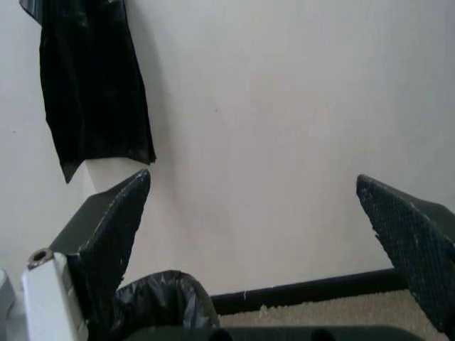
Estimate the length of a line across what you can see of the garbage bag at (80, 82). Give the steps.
Real span ≈ 17.9 cm
Opposite edges: (42, 91), (138, 70)
Apparent span = √((138 - 42)² + (91 - 70)²) = 98 px
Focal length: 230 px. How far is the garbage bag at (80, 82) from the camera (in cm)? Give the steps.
Depth = focal length · real span / apparent span = 230 · 17.9 / 98 = 42.0 cm
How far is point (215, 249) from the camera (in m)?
0.609
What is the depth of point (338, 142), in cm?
50.3
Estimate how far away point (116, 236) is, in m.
0.088
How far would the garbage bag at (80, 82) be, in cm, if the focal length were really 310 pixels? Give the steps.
Depth = focal length · real span / apparent span = 310 · 17.9 / 98 = 56.6 cm
